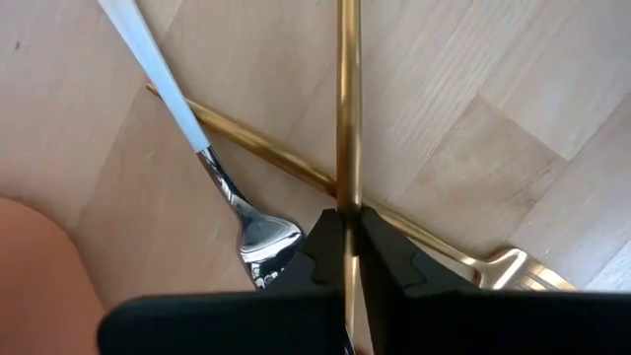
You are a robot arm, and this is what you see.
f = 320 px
Question: I'd like to know how much farther the gold fork @ (346, 108) is than the spot at (286, 279) from where the camera is. Report lengths in cm.
Answer: about 4.2cm

Question: Is distance camera to the spot at (339, 200) smaller than 4.8cm? Yes or no?
Answer: no

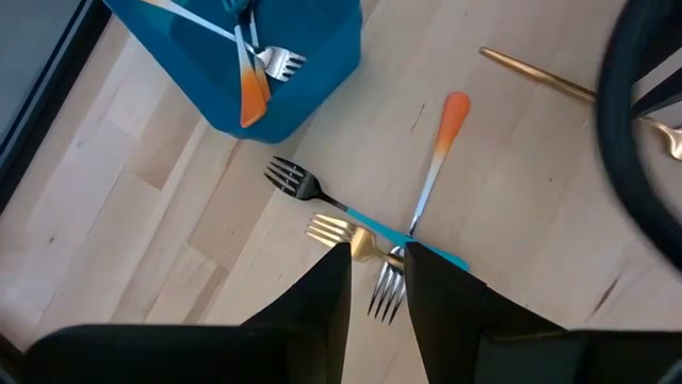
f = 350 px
Question: Is distance camera to the blue fork @ (372, 224) smaller than 10cm? Yes or no?
Answer: no

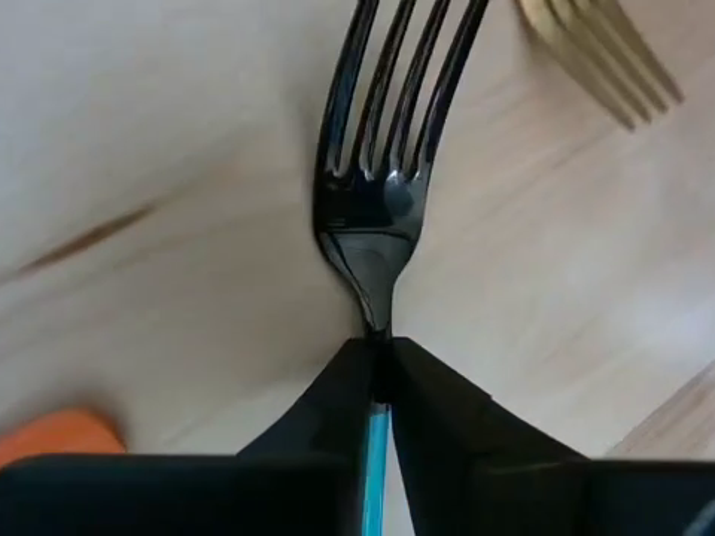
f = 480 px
Question: Is distance camera to the spot at (6, 137) smaller than 4cm? Yes or no?
Answer: no

